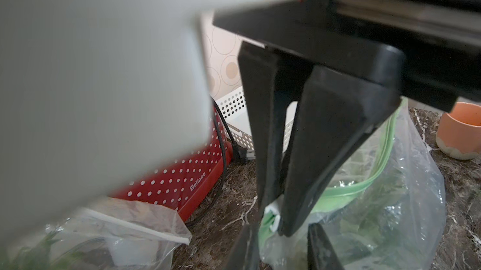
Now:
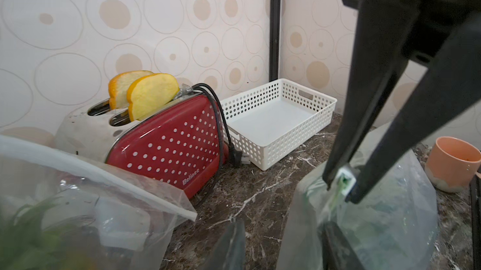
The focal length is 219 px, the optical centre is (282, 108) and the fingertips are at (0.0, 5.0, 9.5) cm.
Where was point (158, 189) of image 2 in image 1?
[150, 215]
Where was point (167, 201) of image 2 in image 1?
[156, 231]
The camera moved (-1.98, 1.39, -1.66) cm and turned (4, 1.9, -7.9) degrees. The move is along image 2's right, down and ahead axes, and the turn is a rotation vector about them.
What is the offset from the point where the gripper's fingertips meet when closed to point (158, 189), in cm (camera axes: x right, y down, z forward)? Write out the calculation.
In image 1: (150, 215)
Lens distortion: small
Without the rotation = (150, 215) rotated by (-4, -1.9, 7.9) degrees = (120, 216)
Parallax in x = 120 - 158 = -38 px
Pixels from centre = 120 - 282 = -162 px
Depth = (focal length * move right - pixels from centre * move ahead) / parallax = (219 * (-1.98) - (-162) * (-1.66)) / (-38) = (-433.62 - 268.92) / (-38) = -702.54 / (-38) = 18.5 cm
Right of the camera: about -10.5 cm
Down from the camera: about 6.5 cm
From the fingertips = (right, down, depth) - fingertips = (-10.5, 6.5, 18.5) - (0.0, 5.0, 9.5) = (-10.5, 1.5, 9.0) cm
Between the fingers? no
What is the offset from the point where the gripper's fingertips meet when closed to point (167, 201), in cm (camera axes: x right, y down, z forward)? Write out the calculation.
In image 1: (156, 231)
Lens distortion: small
Without the rotation = (156, 231) rotated by (-4, -1.9, 7.9) degrees = (123, 234)
Parallax in x = 123 - 167 = -44 px
Pixels from centre = 123 - 282 = -159 px
Depth = (focal length * move right - pixels from centre * move ahead) / parallax = (219 * (-1.98) - (-159) * (-1.66)) / (-44) = (-433.62 - 263.94) / (-44) = -697.56 / (-44) = 15.9 cm
Right of the camera: about -8.4 cm
Down from the camera: about 6.4 cm
From the fingertips = (right, down, depth) - fingertips = (-8.4, 6.4, 15.9) - (0.0, 5.0, 9.5) = (-8.4, 1.4, 6.4) cm
Between the fingers? no
